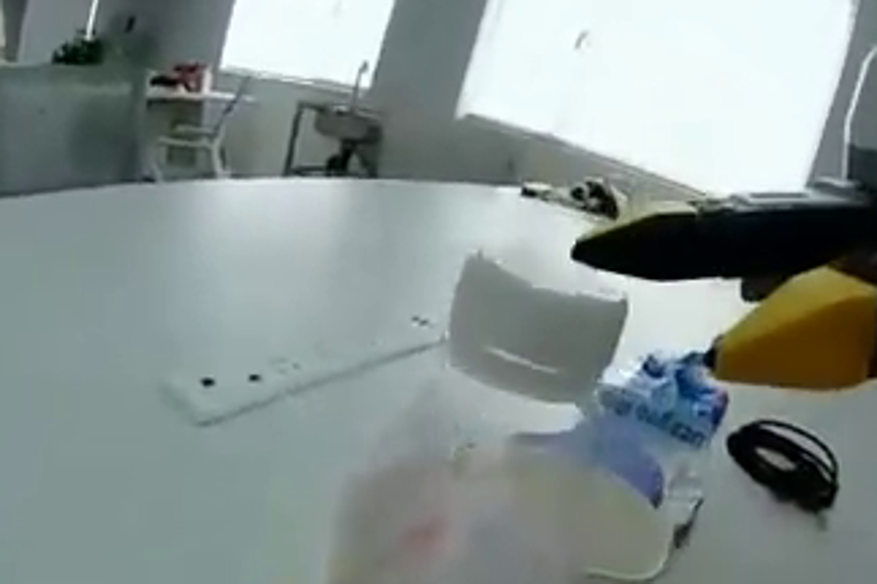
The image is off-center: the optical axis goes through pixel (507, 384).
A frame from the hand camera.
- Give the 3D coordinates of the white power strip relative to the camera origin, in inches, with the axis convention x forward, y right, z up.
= 13.4, -7.1, -0.5
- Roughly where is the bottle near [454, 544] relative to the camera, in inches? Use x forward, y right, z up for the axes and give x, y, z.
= 4.2, -0.4, -1.3
